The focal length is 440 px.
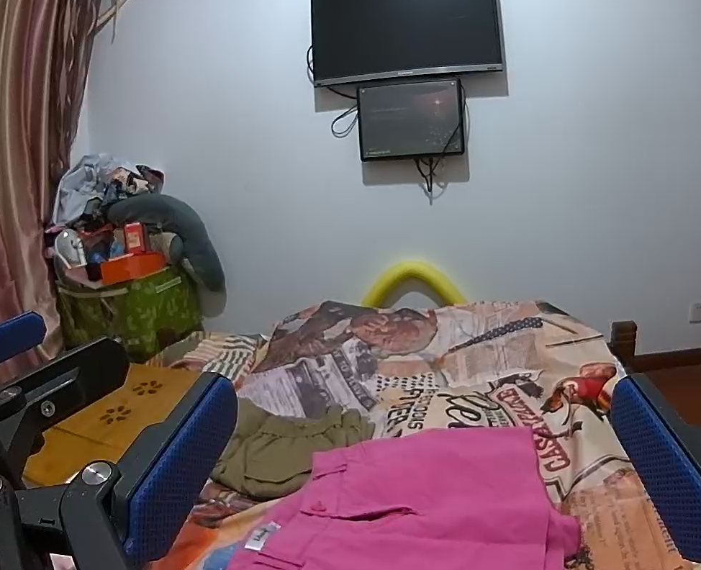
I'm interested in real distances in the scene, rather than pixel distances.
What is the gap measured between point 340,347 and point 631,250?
130.5cm

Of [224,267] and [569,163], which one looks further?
[224,267]

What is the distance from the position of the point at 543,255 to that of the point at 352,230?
2.559 feet

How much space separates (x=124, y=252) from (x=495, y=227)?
1.513 meters

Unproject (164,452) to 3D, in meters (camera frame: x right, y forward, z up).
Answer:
(-0.041, 0.085, -0.036)

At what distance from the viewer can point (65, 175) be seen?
182.8 centimetres

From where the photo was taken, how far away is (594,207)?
1535 millimetres

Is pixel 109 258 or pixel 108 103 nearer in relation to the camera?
pixel 109 258

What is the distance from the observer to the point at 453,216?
5.547 feet

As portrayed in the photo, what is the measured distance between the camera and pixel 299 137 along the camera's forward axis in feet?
5.794

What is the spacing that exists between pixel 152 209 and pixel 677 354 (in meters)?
2.401

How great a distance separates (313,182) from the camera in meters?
1.800

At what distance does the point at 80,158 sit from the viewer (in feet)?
6.579

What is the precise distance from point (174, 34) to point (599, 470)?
2289mm

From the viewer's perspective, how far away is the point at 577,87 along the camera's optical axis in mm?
1429

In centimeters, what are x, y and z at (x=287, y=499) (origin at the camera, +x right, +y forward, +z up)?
(-8.7, 51.1, -26.8)

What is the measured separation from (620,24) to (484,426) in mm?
1664

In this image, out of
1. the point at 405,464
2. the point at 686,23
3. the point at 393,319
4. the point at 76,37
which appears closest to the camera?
the point at 405,464

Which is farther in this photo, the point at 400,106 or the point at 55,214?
the point at 55,214

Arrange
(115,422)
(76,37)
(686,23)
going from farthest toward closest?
1. (76,37)
2. (686,23)
3. (115,422)

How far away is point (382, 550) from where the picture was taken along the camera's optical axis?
0.392 metres

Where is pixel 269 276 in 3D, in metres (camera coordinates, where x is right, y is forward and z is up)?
(-0.360, 1.954, 0.037)

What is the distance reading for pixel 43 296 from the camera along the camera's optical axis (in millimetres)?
1694
